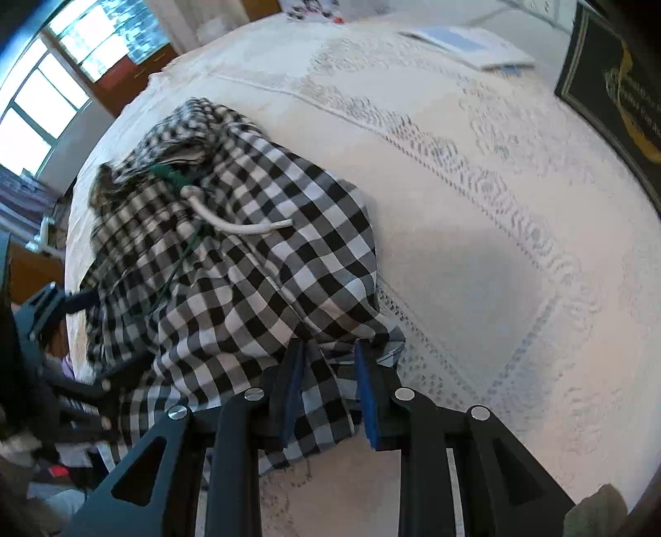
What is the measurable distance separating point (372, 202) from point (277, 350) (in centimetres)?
9.1

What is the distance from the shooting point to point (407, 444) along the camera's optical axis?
58 millimetres

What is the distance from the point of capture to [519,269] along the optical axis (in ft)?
0.337

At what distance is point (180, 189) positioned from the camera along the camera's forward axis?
0.133 metres

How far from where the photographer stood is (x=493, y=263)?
4.23 inches

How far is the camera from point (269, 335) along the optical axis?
11.1cm

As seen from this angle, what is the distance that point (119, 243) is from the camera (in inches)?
4.57

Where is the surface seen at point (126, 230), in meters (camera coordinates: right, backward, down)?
(-0.130, -0.119, -0.031)

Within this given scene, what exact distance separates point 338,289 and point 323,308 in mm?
10

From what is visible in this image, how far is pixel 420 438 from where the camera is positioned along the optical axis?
55mm

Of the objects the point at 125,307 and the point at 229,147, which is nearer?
the point at 125,307

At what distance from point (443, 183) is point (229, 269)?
0.404ft

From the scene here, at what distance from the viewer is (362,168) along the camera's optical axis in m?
0.140

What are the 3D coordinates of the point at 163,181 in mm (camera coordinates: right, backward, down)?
(-113, -134, -66)

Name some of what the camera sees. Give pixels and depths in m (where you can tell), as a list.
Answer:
- window (49,78)
- bed (474,247): 0.112 m

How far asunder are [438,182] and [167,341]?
0.170m

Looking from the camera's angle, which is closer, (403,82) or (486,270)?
(486,270)

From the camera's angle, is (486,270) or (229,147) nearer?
(486,270)
